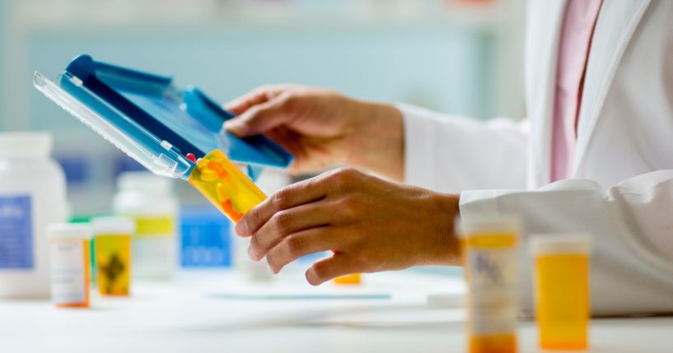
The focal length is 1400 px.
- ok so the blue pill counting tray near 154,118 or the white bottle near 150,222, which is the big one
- The blue pill counting tray comes out bigger.
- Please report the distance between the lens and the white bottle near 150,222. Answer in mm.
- About 1481 mm from the camera.
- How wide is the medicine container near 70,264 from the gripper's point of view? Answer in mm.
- Roughly 32 mm.
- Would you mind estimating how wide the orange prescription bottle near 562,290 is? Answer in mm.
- Somewhere near 32 mm.
